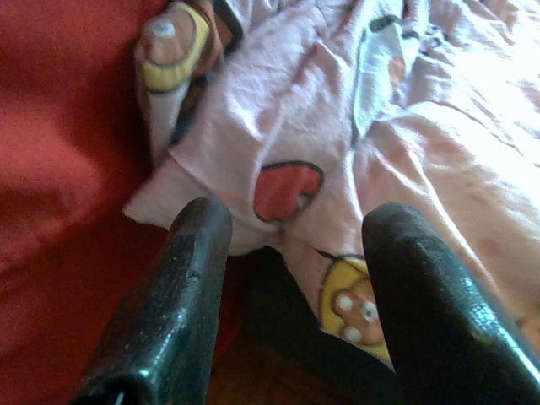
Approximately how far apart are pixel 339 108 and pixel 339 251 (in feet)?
0.350

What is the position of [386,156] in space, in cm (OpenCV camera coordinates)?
(9.5, -3.6, 27.8)

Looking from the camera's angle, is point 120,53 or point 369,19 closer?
point 120,53

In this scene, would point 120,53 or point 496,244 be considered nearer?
point 120,53

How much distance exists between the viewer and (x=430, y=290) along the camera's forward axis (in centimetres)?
6.3

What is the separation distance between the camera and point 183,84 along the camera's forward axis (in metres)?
0.210

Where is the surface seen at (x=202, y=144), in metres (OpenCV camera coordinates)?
(-0.045, -0.037, 0.225)

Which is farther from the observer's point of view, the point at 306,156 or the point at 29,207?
the point at 306,156

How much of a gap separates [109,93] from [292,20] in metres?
0.156

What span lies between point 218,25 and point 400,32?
6.93 inches

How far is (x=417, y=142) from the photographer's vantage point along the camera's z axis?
0.281 m

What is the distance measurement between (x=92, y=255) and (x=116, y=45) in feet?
0.477

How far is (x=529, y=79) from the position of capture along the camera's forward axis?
371mm

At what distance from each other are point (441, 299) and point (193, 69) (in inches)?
7.87

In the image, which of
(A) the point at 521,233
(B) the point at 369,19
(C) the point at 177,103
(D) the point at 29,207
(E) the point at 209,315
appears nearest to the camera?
(E) the point at 209,315

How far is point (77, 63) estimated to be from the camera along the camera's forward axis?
0.162 metres

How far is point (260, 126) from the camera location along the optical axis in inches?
9.09

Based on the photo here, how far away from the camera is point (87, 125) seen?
0.609 ft

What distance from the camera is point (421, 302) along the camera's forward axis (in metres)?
0.066

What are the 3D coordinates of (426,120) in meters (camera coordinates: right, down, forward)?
(0.135, -0.070, 0.292)

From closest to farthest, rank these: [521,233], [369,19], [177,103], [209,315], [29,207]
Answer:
[209,315] → [29,207] → [177,103] → [521,233] → [369,19]

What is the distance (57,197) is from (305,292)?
0.635 feet

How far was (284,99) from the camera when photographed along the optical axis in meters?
0.240
